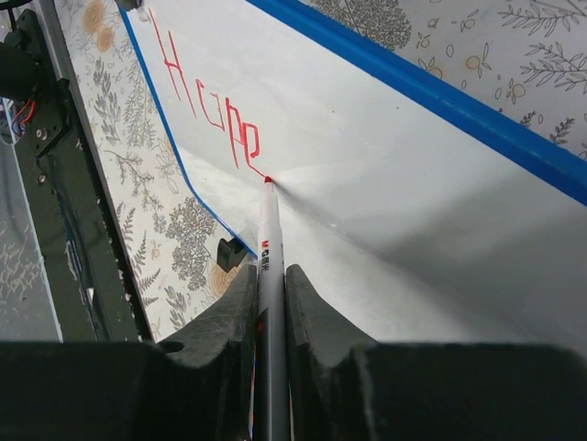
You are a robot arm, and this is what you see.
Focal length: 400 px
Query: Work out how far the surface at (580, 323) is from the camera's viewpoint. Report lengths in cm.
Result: 10.1 cm
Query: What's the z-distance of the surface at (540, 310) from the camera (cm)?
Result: 10.8 cm
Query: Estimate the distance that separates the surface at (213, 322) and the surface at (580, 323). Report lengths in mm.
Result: 90 mm
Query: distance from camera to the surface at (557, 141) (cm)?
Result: 23.9 cm
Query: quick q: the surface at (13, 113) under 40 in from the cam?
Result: yes
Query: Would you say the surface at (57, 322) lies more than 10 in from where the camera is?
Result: yes
